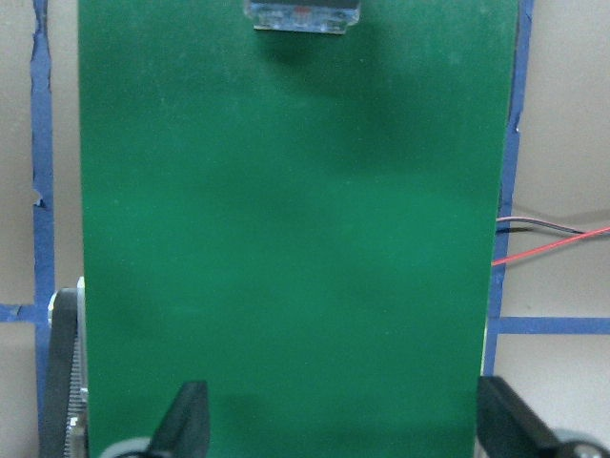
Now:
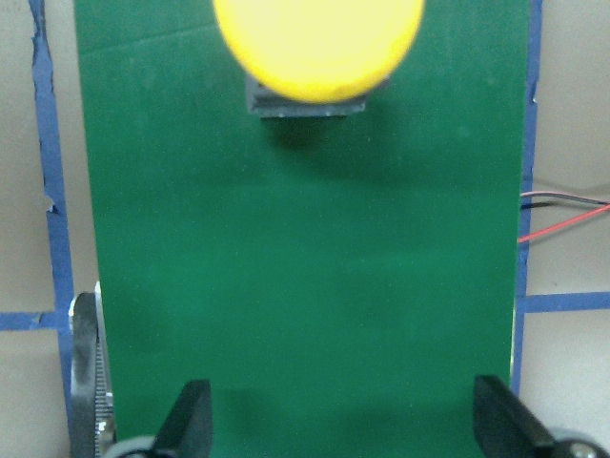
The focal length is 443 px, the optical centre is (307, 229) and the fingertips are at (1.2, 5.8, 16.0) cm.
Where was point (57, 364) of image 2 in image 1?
[32, 357]
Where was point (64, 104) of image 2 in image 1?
[59, 101]
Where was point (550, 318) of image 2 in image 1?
[522, 340]
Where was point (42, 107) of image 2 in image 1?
[37, 102]
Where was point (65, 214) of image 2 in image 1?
[52, 208]
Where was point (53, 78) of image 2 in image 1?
[51, 75]
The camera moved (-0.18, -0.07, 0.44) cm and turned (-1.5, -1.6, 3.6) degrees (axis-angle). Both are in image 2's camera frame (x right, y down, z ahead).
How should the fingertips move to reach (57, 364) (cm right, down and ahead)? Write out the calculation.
Same point in image 1: (32, 357)
Lens distortion: small
With the camera's turn undone = (32, 357) rotated by (1.5, 1.6, -3.6) degrees = (59, 359)
Parallax in y = 359 - 364 = -5 px, too small to triangulate
Depth ≈ 23.4 cm
Right of the camera = (x - centre x) · depth / focal length = (57 - 307) · 23.4 / 443 = -13.2 cm
Down from the camera = (y - centre y) · depth / focal length = (364 - 229) · 23.4 / 443 = 7.1 cm
Offset = (right, down, depth) - fingertips = (-13.2, 7.1, 23.4) - (1.2, 5.8, 16.0) = (-14.4, 1.3, 7.4) cm
Between the fingers? no
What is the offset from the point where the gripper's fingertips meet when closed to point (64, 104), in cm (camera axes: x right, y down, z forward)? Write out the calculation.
Same point in image 1: (59, 101)
Lens distortion: small
With the camera's turn undone = (59, 101) rotated by (1.5, 1.6, -3.6) degrees = (65, 106)
Parallax in y = 106 - 104 = 2 px, too small to triangulate
Depth ≈ 21.5 cm
Right of the camera = (x - centre x) · depth / focal length = (64 - 307) · 21.5 / 443 = -11.8 cm
Down from the camera = (y - centre y) · depth / focal length = (104 - 229) · 21.5 / 443 = -6.1 cm
Offset = (right, down, depth) - fingertips = (-11.8, -6.1, 21.5) - (1.2, 5.8, 16.0) = (-13.0, -11.9, 5.5) cm
Between the fingers? no
